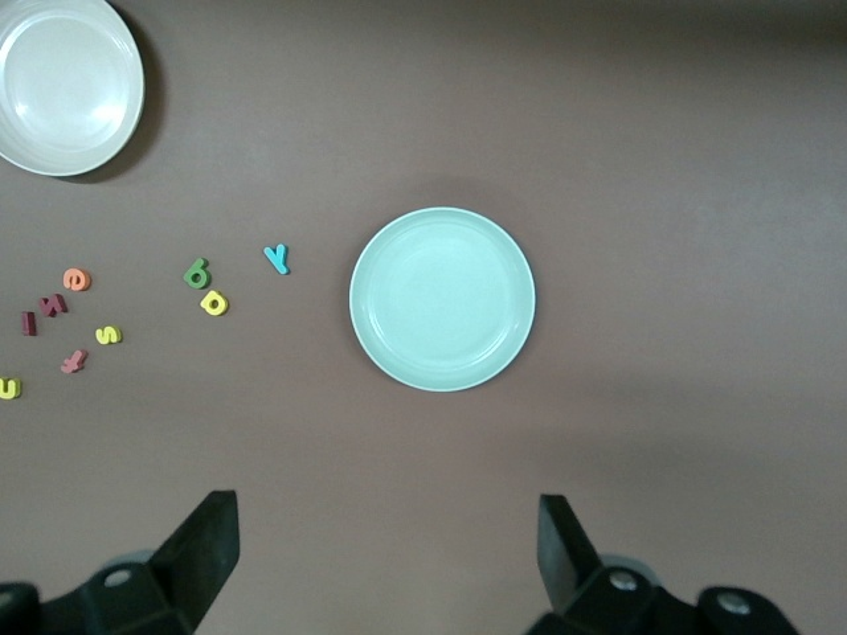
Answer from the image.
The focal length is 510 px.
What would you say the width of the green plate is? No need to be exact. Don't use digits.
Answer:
Twenty centimetres.
